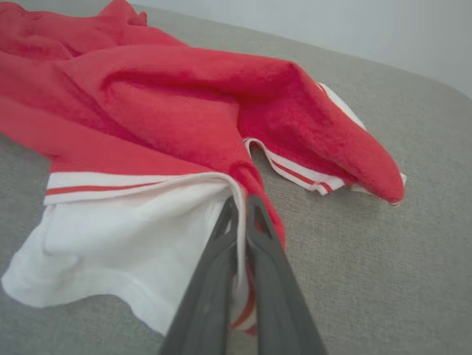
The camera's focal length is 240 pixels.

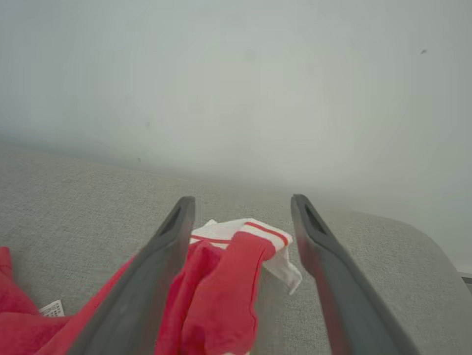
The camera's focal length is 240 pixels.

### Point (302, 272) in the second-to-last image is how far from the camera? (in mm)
I'd estimate 145 mm.

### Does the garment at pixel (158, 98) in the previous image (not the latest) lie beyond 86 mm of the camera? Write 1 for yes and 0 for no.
1

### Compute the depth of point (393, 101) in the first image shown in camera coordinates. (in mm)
Its depth is about 279 mm.

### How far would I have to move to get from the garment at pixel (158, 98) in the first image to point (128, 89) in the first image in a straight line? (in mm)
It comes to 21 mm.

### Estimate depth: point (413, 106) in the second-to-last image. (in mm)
Its depth is about 280 mm.

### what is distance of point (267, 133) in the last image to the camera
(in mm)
It's roughly 412 mm from the lens.

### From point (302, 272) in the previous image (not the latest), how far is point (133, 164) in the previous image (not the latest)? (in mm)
~124 mm

